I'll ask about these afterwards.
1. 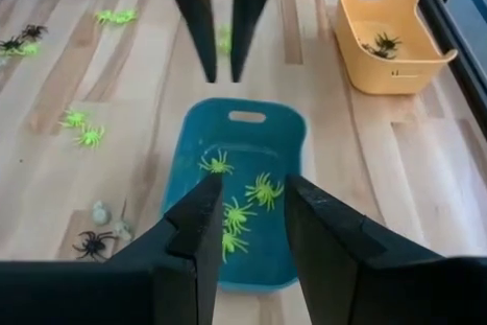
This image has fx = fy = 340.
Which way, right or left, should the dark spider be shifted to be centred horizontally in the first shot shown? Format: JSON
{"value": "right"}
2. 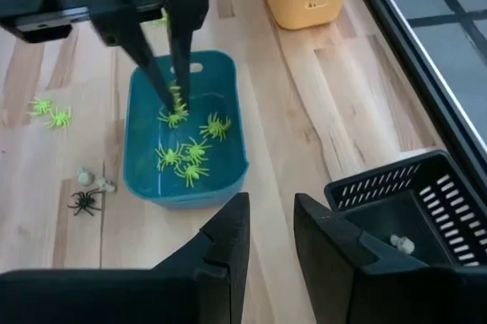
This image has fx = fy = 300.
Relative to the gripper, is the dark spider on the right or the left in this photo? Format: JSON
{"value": "left"}
